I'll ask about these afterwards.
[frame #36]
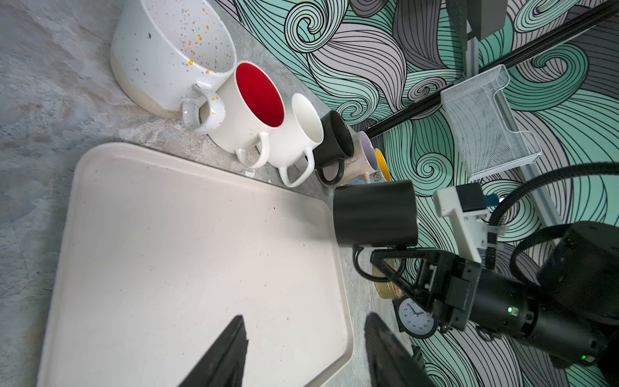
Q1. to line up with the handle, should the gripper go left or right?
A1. left

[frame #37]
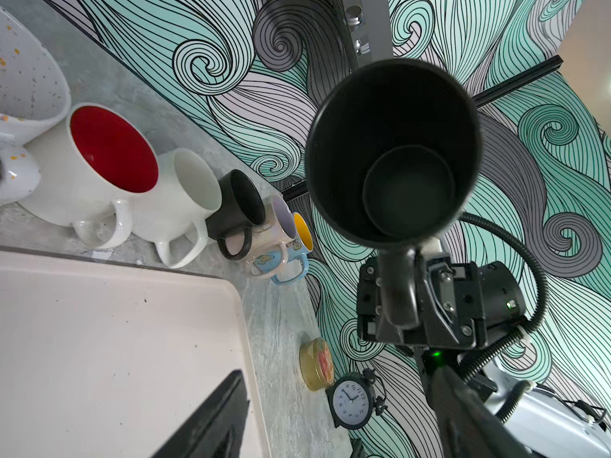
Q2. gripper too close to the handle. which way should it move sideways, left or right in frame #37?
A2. right

